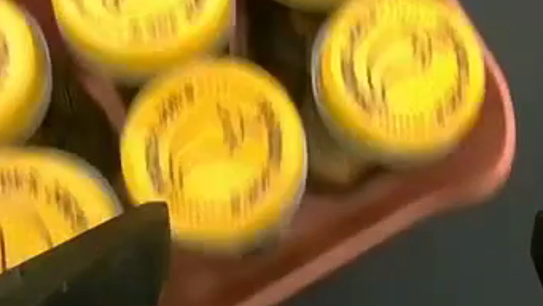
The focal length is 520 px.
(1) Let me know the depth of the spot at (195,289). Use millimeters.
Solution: 227 millimeters
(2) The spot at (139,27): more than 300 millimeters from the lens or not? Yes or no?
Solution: No
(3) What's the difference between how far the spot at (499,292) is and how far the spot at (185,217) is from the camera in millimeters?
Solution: 107 millimeters
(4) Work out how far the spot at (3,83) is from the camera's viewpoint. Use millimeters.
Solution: 132 millimeters
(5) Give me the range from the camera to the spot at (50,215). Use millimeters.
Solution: 126 millimeters
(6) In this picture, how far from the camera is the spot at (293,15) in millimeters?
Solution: 164 millimeters
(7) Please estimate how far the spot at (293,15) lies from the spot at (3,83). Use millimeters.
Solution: 85 millimeters
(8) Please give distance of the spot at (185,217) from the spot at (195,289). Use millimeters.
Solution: 103 millimeters
